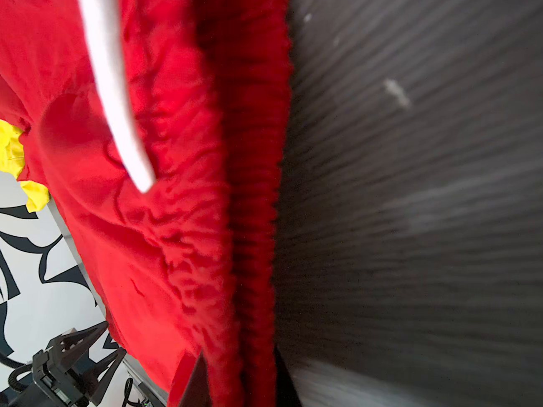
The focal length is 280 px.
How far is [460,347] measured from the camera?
2.56 inches

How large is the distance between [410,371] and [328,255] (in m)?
0.034

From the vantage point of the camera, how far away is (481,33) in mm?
41

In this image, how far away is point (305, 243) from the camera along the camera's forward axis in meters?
0.086

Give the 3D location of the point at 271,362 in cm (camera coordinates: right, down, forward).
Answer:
(0.0, 3.8, 7.4)

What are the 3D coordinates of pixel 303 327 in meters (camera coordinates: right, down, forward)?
(0.011, 0.042, 0.104)

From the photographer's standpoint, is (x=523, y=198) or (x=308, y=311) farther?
(x=308, y=311)

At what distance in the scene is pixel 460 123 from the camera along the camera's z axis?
0.047 metres

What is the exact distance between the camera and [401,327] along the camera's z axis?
0.242 feet

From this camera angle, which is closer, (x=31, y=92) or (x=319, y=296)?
(x=319, y=296)

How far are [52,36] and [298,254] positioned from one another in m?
0.135

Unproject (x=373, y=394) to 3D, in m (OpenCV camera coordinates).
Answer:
(0.031, 0.055, 0.092)

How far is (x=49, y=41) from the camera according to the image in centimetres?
11.6

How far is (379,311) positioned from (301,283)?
2.6cm

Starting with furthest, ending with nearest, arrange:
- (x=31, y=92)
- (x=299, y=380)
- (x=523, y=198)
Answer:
1. (x=31, y=92)
2. (x=299, y=380)
3. (x=523, y=198)

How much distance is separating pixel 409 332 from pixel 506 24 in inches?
2.44

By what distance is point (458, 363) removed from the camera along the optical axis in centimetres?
6.7

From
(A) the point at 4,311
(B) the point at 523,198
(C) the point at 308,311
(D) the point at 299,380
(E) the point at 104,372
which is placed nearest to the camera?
(B) the point at 523,198

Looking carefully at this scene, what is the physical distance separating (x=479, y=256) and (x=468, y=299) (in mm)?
10

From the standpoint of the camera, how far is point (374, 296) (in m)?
0.076

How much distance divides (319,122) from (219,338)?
0.055 m

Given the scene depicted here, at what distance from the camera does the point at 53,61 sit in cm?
11.9

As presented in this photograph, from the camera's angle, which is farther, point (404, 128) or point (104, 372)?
point (104, 372)
